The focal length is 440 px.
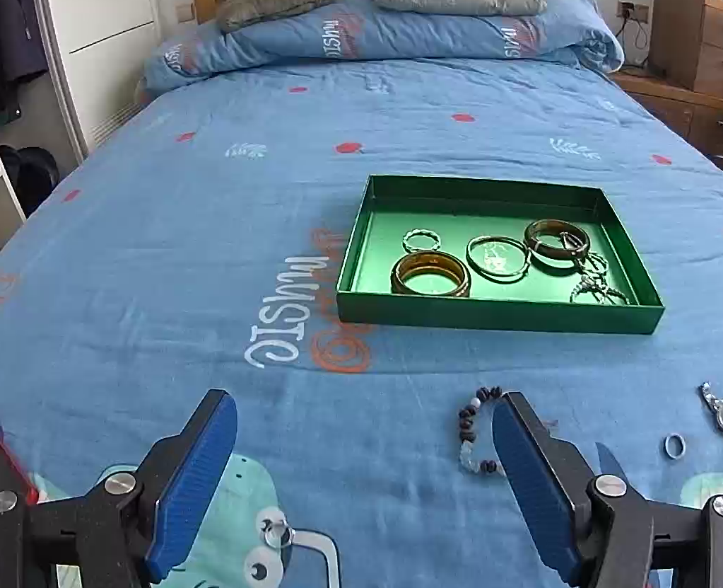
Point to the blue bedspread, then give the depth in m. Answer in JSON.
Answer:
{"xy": [285, 194], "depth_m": 0.569}

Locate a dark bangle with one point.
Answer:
(558,240)

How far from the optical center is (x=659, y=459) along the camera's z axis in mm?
254

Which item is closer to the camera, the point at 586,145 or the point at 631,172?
the point at 631,172

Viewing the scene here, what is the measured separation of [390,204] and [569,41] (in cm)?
107.1

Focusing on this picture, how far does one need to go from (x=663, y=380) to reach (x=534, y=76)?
39.62 inches

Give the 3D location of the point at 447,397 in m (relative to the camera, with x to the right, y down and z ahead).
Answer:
(0.065, 0.079, 0.321)

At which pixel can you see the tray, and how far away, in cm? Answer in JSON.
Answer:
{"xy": [497, 311], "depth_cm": 35.3}

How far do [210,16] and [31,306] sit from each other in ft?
5.153

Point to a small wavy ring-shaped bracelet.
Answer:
[420,240]

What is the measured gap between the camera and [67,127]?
3.822ft

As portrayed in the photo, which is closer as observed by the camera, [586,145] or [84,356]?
[84,356]

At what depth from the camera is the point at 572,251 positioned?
0.415 metres

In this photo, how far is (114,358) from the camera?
14.81 inches

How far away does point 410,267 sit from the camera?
1.385 ft

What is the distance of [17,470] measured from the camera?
0.942ft

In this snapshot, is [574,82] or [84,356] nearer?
[84,356]

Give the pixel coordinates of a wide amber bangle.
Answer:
[431, 274]

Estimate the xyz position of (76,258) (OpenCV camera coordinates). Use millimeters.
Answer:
(-403, -47, 520)

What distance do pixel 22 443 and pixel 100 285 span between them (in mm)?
221

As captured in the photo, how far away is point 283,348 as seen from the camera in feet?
1.212

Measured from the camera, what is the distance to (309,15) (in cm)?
114.3

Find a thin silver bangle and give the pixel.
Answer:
[498,258]
